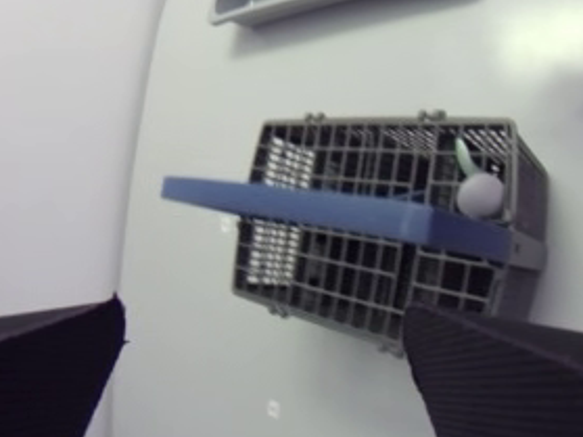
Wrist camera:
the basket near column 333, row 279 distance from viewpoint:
33.8 cm.
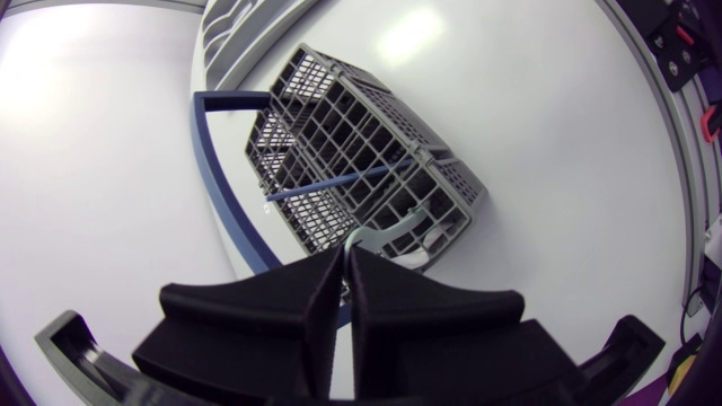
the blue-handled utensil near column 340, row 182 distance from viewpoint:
20.0 cm.
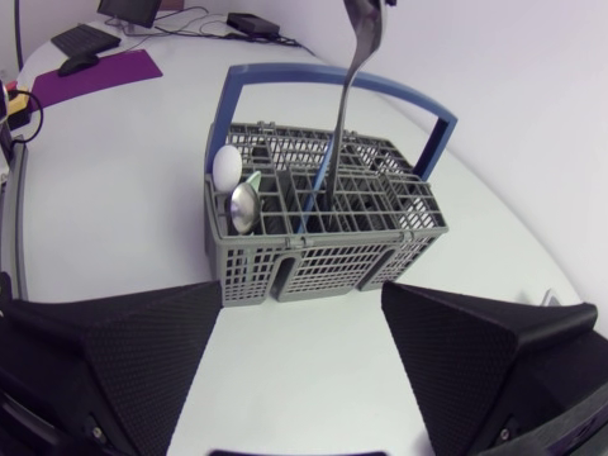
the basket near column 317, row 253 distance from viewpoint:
23.8 cm.
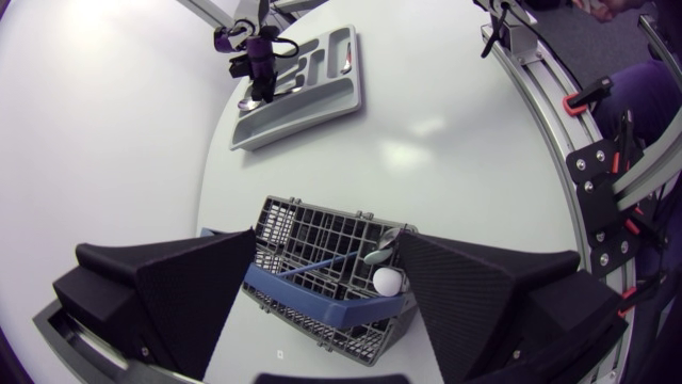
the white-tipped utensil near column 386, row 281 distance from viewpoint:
18.2 cm.
